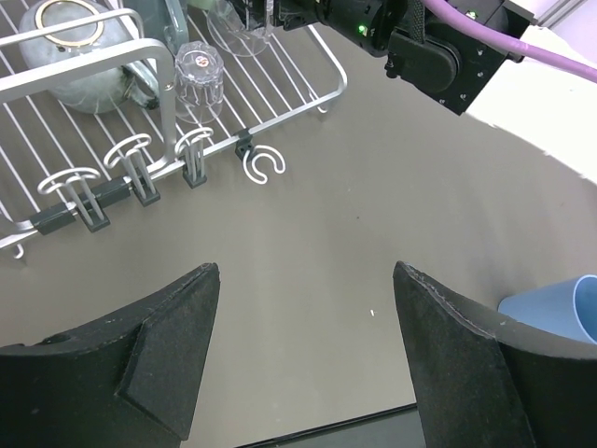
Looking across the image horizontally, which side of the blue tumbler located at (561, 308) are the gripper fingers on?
left
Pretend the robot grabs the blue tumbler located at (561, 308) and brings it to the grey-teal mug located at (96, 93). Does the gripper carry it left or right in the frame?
left
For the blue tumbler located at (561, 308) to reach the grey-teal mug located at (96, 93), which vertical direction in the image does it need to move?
up
